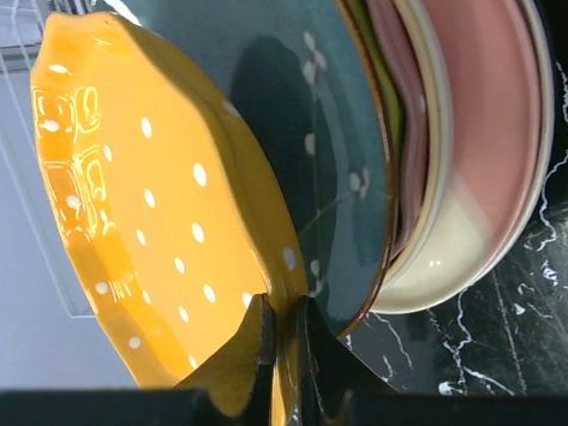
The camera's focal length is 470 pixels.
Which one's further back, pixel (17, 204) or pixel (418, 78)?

Pixel (17, 204).

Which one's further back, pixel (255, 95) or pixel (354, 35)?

Pixel (255, 95).

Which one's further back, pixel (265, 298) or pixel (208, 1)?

Pixel (208, 1).

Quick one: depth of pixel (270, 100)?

~8.1 inches.

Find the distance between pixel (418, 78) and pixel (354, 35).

~1.8 inches.

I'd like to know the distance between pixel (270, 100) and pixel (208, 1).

~1.8 inches.

